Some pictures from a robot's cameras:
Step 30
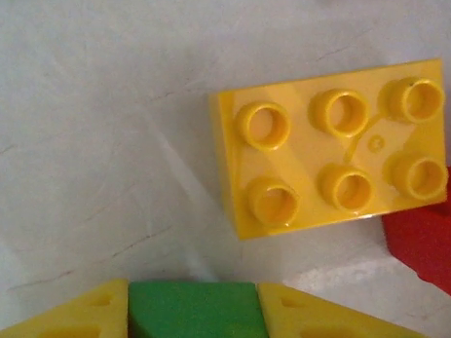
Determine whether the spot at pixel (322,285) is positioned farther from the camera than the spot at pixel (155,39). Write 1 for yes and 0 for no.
1
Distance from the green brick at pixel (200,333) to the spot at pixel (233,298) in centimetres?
1.4 centimetres
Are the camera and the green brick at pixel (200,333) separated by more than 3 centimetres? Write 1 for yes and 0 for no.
1
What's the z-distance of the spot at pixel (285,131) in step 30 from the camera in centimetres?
7.7 centimetres
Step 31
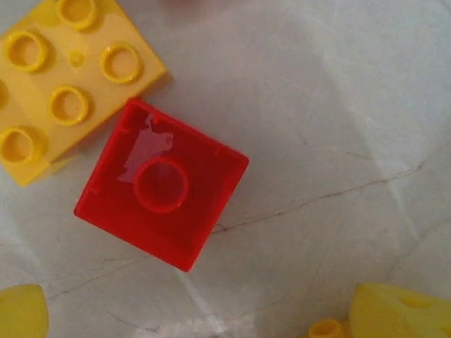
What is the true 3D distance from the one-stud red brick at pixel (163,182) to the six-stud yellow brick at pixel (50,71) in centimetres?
3.8 centimetres
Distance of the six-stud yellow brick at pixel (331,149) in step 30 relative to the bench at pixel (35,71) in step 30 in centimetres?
6.9 centimetres
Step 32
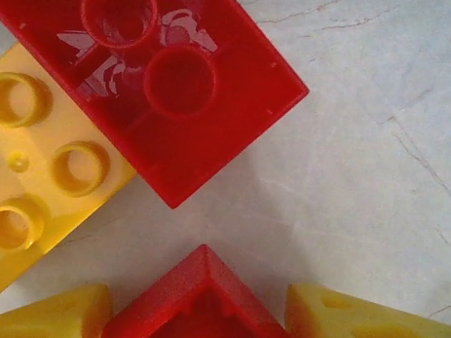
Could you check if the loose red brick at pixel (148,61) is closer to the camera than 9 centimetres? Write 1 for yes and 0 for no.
1
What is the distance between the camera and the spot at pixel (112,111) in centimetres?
6.5 centimetres
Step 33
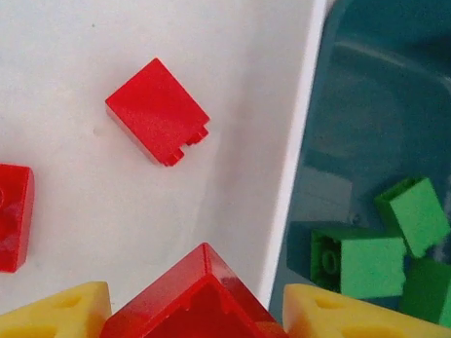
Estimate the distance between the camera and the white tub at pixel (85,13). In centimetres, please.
19.2 centimetres
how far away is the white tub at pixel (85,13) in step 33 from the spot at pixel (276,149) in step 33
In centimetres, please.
12.3 centimetres
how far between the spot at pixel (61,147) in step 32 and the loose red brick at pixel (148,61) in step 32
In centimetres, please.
2.1 centimetres
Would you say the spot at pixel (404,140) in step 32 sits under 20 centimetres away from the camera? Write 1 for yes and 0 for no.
1
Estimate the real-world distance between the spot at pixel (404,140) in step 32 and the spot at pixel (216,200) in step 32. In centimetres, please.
4.8 centimetres
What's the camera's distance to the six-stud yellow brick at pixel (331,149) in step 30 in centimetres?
8.0 centimetres
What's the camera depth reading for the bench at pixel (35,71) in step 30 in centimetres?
8.6 centimetres
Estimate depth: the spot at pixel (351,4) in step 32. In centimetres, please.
8.8 centimetres
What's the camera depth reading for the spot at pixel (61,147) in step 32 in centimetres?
6.5 centimetres
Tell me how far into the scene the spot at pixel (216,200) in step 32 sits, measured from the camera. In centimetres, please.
9.2 centimetres
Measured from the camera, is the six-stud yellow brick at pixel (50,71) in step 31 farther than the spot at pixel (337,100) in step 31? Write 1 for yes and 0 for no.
0
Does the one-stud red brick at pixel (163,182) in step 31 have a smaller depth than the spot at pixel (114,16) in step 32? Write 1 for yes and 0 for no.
0
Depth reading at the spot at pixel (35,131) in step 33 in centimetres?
18.6 centimetres
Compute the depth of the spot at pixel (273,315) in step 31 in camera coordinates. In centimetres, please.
12.0 centimetres
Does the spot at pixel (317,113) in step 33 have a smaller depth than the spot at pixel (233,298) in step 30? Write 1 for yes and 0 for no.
0
